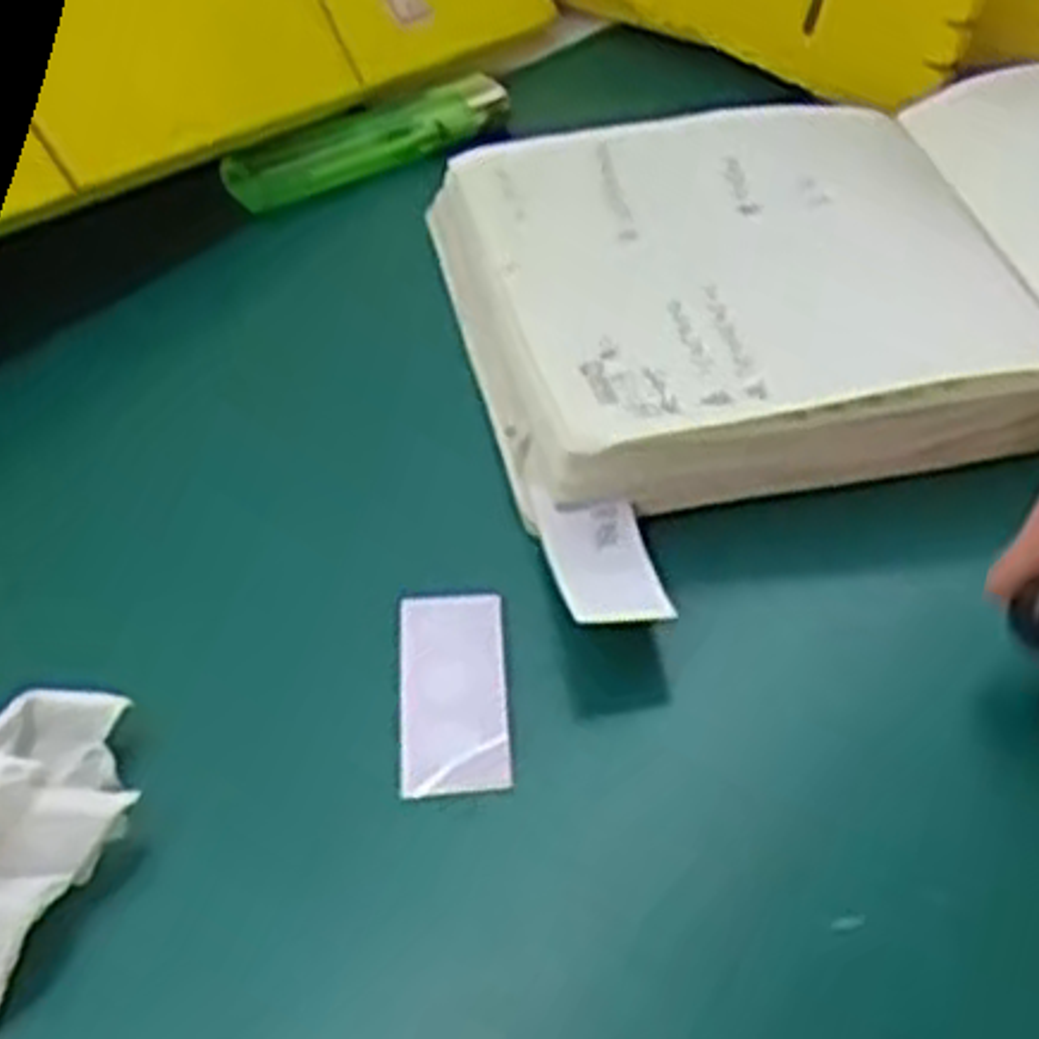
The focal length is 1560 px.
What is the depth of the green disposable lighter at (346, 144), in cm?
40.5
